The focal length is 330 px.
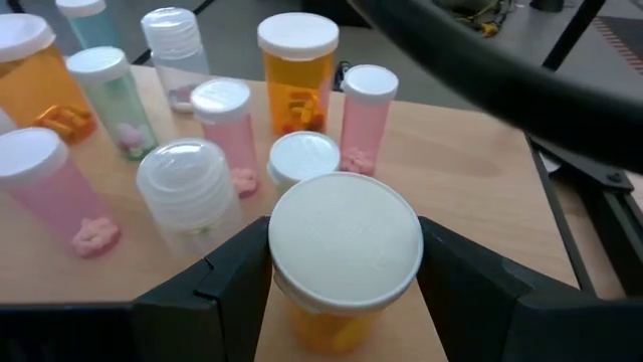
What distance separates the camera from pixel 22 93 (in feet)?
0.588

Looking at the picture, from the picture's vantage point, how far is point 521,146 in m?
0.229

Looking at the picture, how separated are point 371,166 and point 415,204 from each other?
0.034 meters

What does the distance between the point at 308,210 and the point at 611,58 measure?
10.290ft

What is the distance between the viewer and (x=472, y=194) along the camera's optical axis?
197mm

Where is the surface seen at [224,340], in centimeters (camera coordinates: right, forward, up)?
(-1.8, 6.2, -3.0)

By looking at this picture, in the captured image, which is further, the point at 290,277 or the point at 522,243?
the point at 522,243

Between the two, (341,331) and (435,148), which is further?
(435,148)

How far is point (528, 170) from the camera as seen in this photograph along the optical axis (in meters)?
0.213

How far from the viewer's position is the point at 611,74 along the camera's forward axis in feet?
7.050

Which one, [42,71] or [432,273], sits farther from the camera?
[42,71]

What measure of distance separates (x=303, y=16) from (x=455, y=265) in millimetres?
168

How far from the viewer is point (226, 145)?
15.5 cm

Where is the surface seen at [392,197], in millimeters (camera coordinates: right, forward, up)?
(22, 100, -5)

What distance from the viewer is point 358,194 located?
0.326ft

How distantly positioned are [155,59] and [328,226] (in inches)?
7.19

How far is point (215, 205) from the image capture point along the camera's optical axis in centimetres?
12.1
